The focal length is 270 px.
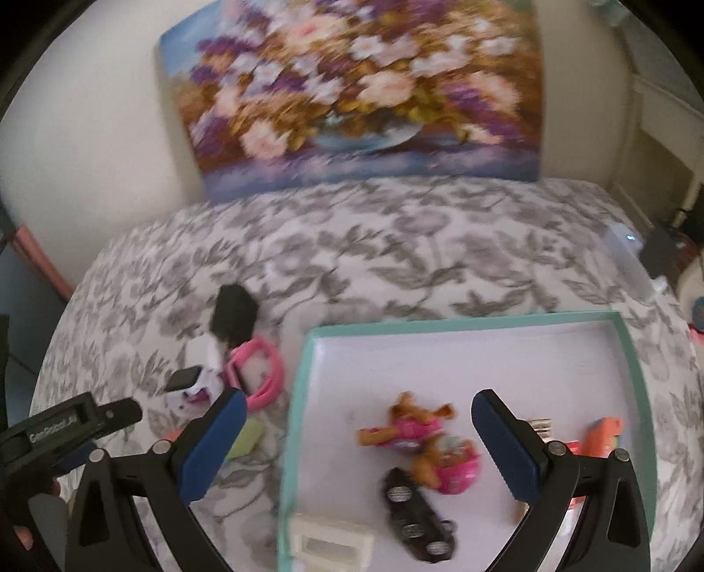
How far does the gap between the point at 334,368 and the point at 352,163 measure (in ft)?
1.046

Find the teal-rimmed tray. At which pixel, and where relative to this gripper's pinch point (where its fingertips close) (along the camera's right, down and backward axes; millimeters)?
[462,324], offset (81, -25, -69)

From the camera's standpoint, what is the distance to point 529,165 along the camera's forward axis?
0.322 m

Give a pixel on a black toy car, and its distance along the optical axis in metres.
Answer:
[416,523], 0.119 metres

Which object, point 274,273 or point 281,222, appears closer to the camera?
point 274,273

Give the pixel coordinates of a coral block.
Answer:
[605,433]

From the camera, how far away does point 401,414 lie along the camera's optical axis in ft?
0.598

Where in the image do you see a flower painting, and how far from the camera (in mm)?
(352, 97), 298 mm

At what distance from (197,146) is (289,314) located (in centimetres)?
38.4

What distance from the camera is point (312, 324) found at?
0.252m

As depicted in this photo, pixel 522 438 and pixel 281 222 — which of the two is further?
pixel 281 222

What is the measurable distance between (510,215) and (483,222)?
1.90 inches

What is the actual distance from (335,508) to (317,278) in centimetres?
21.9

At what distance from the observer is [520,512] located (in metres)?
0.125

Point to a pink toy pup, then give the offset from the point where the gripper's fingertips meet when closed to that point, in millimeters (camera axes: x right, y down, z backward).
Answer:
(422, 445), offset (40, 48, -22)

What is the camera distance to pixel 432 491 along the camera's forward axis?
0.501 ft

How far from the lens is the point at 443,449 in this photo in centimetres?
14.2

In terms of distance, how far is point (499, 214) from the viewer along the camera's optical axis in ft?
0.992

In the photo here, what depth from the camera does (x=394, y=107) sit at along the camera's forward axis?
304 millimetres

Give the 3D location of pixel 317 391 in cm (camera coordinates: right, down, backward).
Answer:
(-3.2, 6.6, -21.0)

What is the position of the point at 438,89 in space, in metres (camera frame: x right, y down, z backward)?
(0.114, -0.309, -0.272)

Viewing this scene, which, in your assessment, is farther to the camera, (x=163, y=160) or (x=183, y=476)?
(x=163, y=160)
